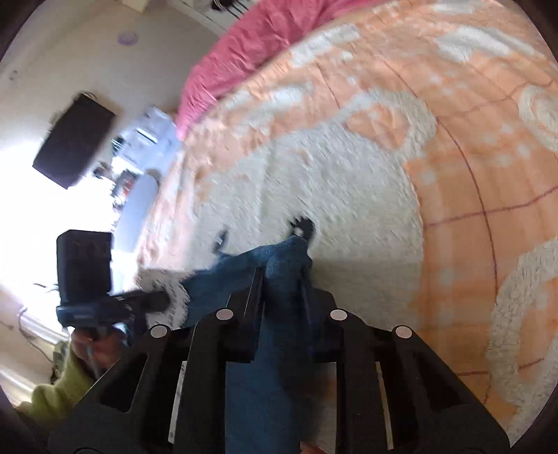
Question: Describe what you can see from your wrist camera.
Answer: Your dark gripper is at a navy blue cloth on an orange and cream patterned sheet, with a bunched pink cloth beyond it and a hand holding a black device at the left.

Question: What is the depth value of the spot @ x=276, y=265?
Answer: 12.1 centimetres

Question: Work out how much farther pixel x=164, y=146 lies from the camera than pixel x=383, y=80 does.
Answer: 125.5 centimetres

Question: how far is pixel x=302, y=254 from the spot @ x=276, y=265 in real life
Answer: 1.7 centimetres

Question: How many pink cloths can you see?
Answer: Just one

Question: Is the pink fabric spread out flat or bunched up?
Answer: It is bunched up.

